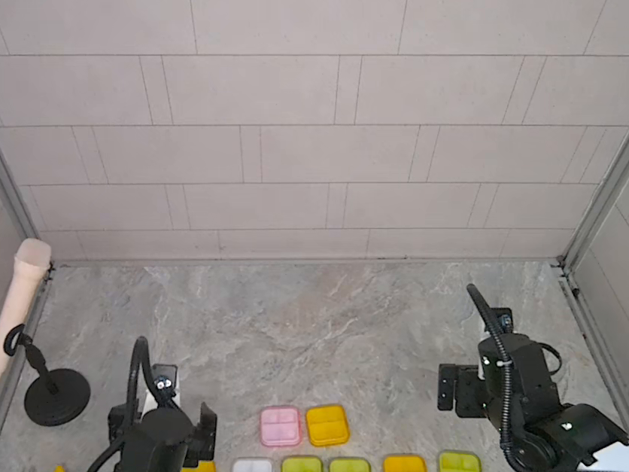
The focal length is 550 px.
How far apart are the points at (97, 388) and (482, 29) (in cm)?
89.8
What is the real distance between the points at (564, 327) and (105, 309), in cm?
93.7
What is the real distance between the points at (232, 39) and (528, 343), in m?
0.659
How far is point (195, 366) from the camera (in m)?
1.052
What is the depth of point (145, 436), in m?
0.575
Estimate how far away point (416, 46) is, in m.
0.911
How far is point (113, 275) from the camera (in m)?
1.198
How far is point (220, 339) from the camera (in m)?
1.099
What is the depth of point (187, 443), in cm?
59.9
